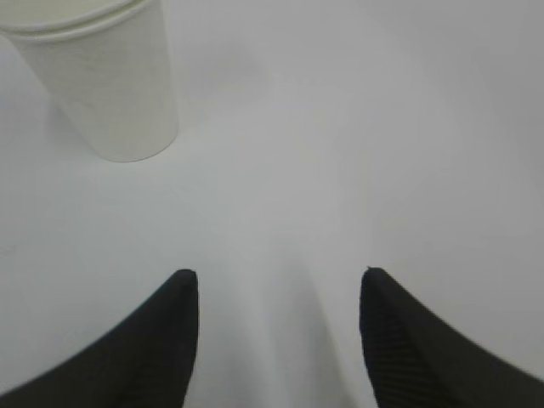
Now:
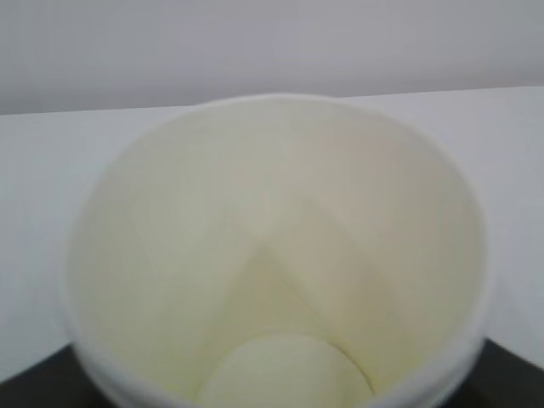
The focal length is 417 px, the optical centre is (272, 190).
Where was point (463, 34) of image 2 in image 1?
out of view
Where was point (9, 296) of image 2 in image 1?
[1, 99]
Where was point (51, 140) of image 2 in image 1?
out of view
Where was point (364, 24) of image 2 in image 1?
out of view
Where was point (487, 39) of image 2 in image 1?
out of view
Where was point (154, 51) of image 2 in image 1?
out of view
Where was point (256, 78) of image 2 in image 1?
out of view
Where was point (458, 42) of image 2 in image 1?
out of view
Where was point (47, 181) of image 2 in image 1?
out of view
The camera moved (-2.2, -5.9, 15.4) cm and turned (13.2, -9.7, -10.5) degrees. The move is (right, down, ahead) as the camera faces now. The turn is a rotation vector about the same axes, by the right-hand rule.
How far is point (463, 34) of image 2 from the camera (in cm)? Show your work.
In image 1: out of view, so can't triangulate
Depth ≈ 29.6 cm
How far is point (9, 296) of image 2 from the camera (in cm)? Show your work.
In image 1: (1, 99)
Lens distortion: small
Without the rotation = (1, 99) rotated by (-13.2, 9.7, 10.5) degrees = (109, 163)
Parallax in y = 163 - 296 = -133 px
Pixels from centre = 163 - 190 = -27 px
Depth = (focal length * move down - pixels from centre * move ahead) / parallax = (417 * (-5.9) - (-27) * 15.4) / (-133) = (-2460.3 - (-415.8)) / (-133) = -2044.5 / (-133) = 15.4 cm
